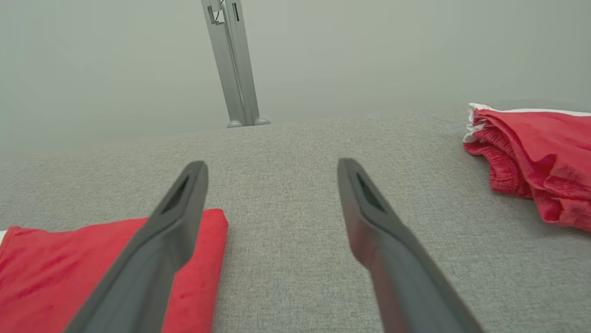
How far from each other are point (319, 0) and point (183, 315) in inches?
24.08

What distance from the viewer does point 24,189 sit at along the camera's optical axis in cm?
37.8

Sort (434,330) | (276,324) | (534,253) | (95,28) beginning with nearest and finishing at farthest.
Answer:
(434,330)
(276,324)
(534,253)
(95,28)

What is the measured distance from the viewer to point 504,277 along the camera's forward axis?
24.1cm

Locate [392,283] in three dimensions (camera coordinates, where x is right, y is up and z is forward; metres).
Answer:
(0.020, -0.024, 0.073)

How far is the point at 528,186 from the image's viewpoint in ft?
0.947

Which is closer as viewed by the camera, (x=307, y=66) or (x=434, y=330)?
(x=434, y=330)

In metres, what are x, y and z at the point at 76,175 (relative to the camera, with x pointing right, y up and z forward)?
(-0.286, -0.012, 0.395)

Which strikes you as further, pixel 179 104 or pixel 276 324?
pixel 179 104

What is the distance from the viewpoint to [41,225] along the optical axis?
316 millimetres

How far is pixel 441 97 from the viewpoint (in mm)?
747

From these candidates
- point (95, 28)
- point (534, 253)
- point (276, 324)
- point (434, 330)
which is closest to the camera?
point (434, 330)

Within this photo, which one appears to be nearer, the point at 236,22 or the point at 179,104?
the point at 236,22

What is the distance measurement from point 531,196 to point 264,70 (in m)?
0.553

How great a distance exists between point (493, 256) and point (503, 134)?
11.4 cm

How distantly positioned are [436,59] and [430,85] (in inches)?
2.25

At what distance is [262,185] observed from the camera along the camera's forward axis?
0.338 meters

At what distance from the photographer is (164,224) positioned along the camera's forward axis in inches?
3.09

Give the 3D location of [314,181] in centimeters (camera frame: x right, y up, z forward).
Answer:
(1.9, -1.5, 33.4)

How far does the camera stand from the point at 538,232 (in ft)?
0.885

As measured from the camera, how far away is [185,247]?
8.4 cm

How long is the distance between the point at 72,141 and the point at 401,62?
0.852 meters

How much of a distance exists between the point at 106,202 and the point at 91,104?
1.815 ft
